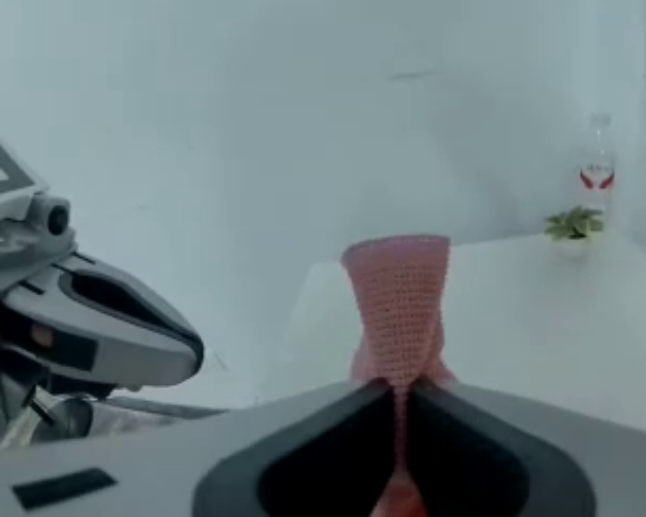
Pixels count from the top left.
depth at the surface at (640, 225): 0.402 m
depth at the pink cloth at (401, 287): 0.112 m
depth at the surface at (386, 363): 0.109 m
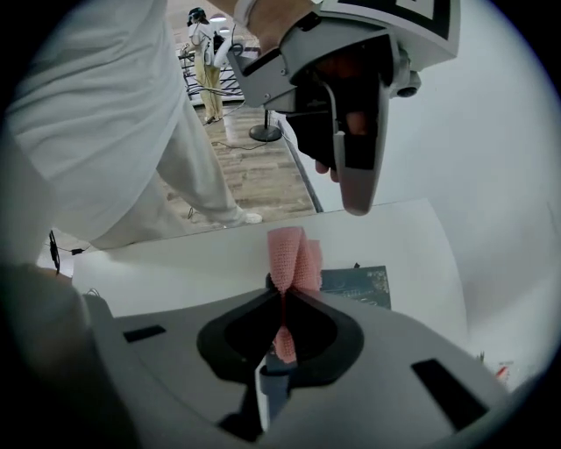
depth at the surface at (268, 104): 0.085 m
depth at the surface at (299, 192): 1.064 m
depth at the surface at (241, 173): 1.099 m
